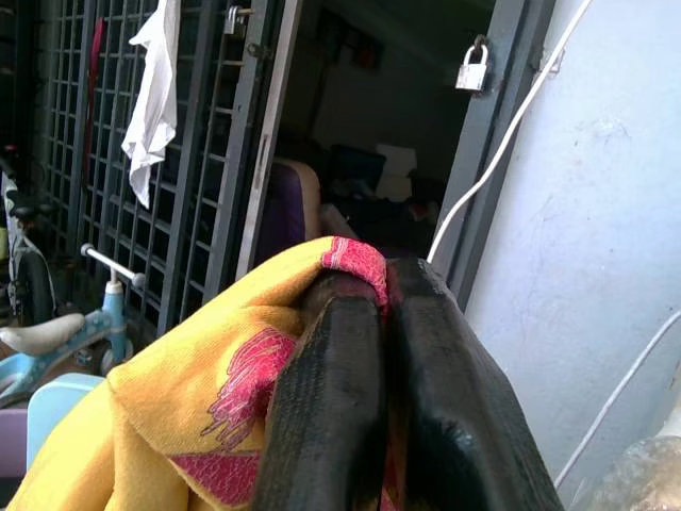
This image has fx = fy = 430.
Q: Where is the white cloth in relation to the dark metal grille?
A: The white cloth is hanging on the dark metal grille.
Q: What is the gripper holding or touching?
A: A yellow and pink cloth
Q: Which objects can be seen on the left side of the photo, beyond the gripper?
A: A metal grille, a white cloth, a light blue child's bike and light blue and purple plastic items
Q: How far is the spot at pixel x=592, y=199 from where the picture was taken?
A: 69.1 centimetres.
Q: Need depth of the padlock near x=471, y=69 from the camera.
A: 71.6 centimetres.
